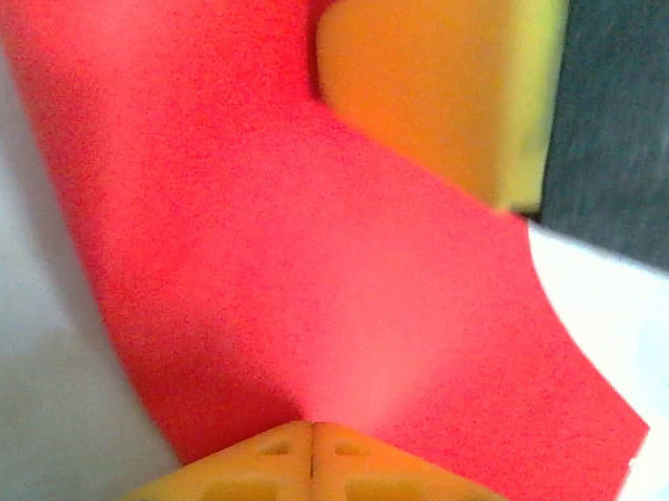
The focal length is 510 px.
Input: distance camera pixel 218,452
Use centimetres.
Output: 7.7 centimetres.
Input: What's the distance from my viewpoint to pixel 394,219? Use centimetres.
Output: 9.7 centimetres.
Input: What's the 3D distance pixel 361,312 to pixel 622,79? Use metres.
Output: 0.056 metres.
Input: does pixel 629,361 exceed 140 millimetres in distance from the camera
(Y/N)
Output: Y.
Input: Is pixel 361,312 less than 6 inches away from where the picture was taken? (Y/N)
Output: Y.
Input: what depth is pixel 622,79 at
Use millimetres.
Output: 55 millimetres.
